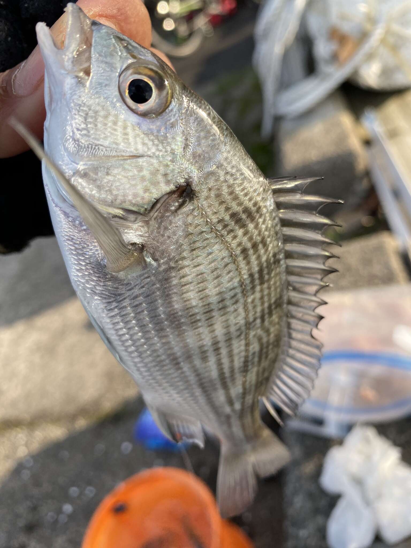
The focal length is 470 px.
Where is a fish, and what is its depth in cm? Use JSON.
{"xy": [182, 248], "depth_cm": 12.2}
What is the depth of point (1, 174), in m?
0.160
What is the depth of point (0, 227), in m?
0.162
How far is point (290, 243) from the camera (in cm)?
14.5
